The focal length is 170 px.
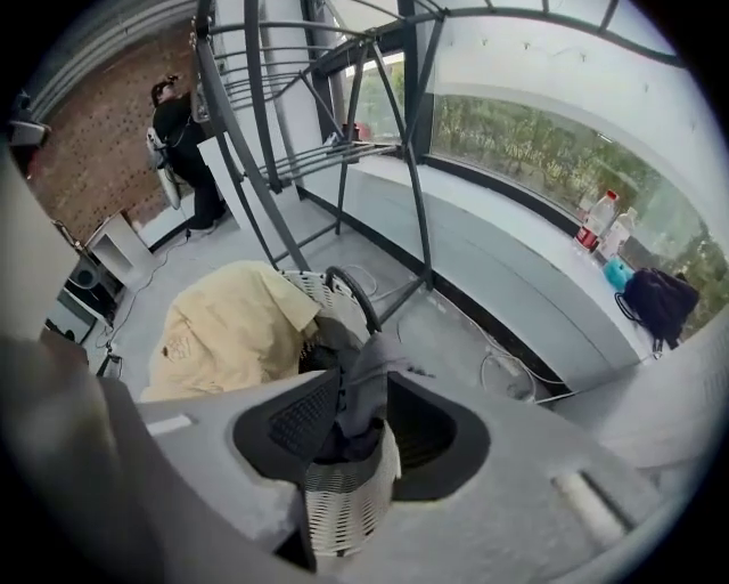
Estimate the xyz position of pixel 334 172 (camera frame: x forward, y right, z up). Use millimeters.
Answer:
(901, -151, 685)

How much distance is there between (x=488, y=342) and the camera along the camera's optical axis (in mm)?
561

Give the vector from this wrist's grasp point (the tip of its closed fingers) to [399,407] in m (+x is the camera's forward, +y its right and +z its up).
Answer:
(-0.017, 0.030, -0.018)

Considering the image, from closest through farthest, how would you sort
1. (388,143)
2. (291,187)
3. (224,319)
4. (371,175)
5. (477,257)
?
1. (224,319)
2. (477,257)
3. (371,175)
4. (388,143)
5. (291,187)

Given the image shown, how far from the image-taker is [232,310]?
0.967 ft

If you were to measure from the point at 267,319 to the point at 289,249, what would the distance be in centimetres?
15.0

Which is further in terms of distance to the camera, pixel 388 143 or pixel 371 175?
pixel 388 143

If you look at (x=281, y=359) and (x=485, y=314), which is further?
(x=485, y=314)

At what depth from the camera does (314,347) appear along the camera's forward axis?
47.0 cm

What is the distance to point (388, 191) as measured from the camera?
2.150ft

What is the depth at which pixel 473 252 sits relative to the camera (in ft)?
1.603

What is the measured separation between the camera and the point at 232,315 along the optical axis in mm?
294

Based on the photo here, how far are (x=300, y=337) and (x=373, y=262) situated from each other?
56.1cm

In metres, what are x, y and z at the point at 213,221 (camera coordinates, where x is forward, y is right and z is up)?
(1.416, -1.527, 0.701)

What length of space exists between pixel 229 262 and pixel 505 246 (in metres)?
1.402

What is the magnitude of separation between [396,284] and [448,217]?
0.366 m

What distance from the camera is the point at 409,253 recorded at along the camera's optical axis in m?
0.771

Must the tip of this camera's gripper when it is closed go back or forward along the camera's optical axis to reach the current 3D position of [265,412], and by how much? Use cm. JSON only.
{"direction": "back", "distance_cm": 5.4}

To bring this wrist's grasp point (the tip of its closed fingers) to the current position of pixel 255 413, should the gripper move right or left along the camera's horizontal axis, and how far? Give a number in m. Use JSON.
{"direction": "left", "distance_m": 0.032}

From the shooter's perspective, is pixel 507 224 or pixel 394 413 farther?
pixel 507 224

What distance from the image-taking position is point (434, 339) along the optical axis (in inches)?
23.67

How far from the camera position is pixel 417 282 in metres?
0.646

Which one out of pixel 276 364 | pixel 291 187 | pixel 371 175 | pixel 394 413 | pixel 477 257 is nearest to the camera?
pixel 394 413

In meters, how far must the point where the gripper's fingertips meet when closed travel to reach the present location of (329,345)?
0.367

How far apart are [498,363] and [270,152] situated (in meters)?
0.862

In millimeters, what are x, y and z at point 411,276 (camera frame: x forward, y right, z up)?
(800, 246, 59)

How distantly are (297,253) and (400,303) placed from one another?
40.2 cm
